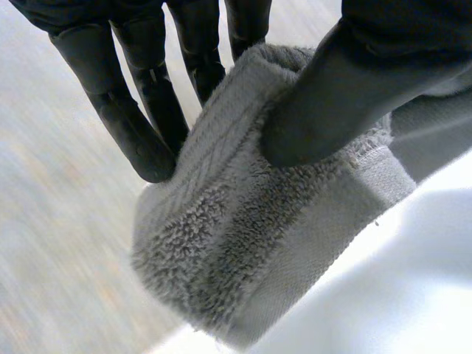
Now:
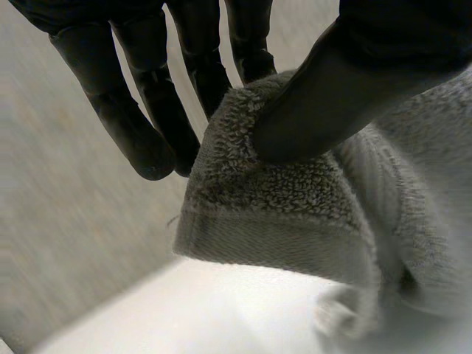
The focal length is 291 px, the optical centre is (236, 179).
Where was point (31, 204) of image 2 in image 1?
[34, 264]
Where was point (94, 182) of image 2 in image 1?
[101, 235]
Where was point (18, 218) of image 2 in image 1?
[19, 281]
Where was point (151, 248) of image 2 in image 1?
[166, 307]
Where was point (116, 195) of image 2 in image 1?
[126, 248]
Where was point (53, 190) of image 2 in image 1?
[58, 247]
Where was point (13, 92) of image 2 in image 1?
[22, 148]
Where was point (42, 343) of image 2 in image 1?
out of view
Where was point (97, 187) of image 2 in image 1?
[105, 240]
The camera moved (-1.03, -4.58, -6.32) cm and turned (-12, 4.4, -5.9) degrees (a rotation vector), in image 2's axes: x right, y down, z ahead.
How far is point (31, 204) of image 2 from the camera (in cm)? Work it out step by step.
Same point in image 1: (34, 264)
Lens distortion: small
Corrected for the turn = (34, 264) rotated by (12, -4.4, 5.9) degrees = (1, 181)
Parallax in x = 1 - 31 = -30 px
Pixels from centre = 1 - 236 = -235 px
Depth = (focal length * move right - pixels from centre * move ahead) / parallax = (291 * (-1.03) - (-235) * (-6.32)) / (-30) = (-299.73 - 1485.2) / (-30) = -1784.93 / (-30) = 59.5 cm
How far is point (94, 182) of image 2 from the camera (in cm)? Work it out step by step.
Same point in image 1: (101, 235)
Lens distortion: small
Corrected for the turn = (101, 235) rotated by (12, -4.4, 5.9) degrees = (73, 159)
Parallax in y = 159 - 182 = -23 px
Pixels from centre = 159 - 179 = -20 px
Depth = (focal length * move down - pixels from centre * move ahead) / parallax = (291 * (-4.58) - (-20) * (-6.32)) / (-23) = (-1332.78 - 126.4) / (-23) = -1459.18 / (-23) = 63.4 cm
